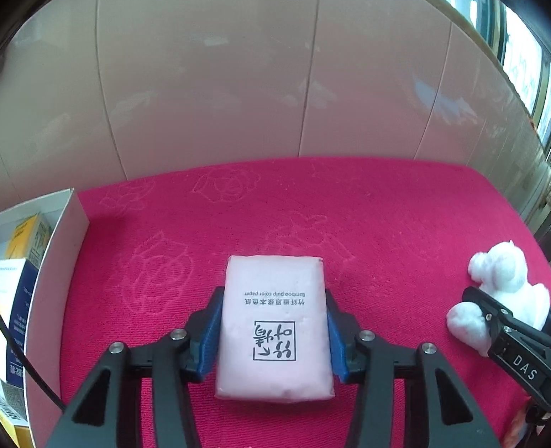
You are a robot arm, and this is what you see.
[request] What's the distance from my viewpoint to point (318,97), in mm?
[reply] 190
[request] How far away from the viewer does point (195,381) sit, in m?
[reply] 0.059
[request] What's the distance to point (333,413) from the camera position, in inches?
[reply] 3.0
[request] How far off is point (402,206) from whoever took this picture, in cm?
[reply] 19.3
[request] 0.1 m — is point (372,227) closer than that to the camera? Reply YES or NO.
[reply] NO.
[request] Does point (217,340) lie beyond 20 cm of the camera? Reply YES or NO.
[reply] NO.
